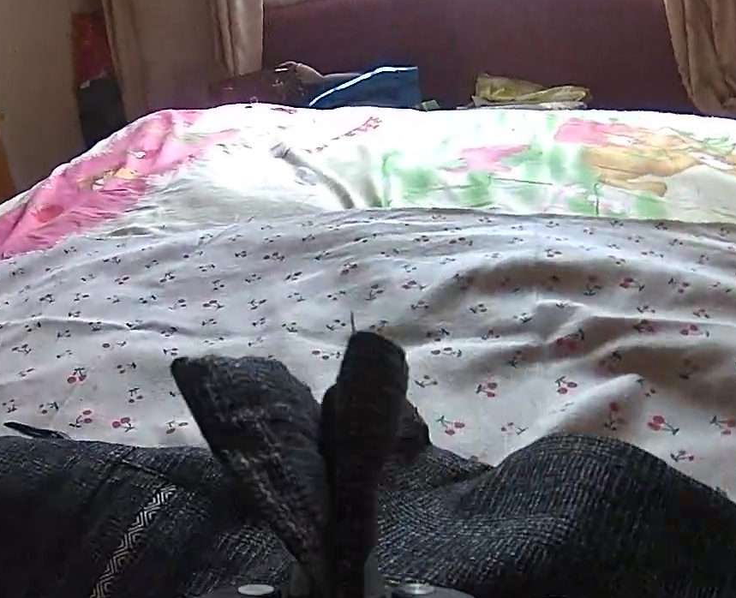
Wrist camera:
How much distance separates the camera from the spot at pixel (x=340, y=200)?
651mm
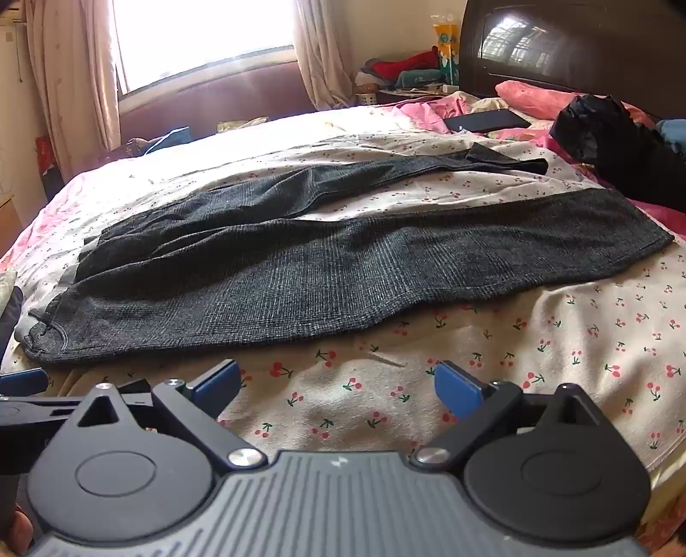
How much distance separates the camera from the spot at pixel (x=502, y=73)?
991mm
